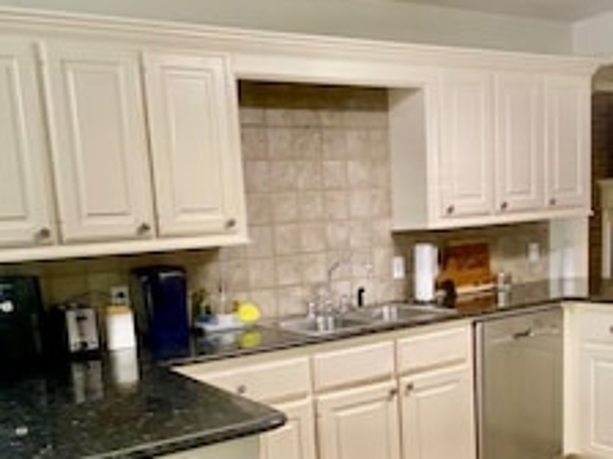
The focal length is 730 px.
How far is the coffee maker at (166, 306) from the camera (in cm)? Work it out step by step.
Edge pixels: (159, 265), (166, 359)
Actual span ≈ 39.0 cm
Span in the image = √((166 - 159)² + (359 - 265)²) = 94 px
Distance = focal length · actual span / span in the image = 730 · 39.0 / 94 = 302.9 cm
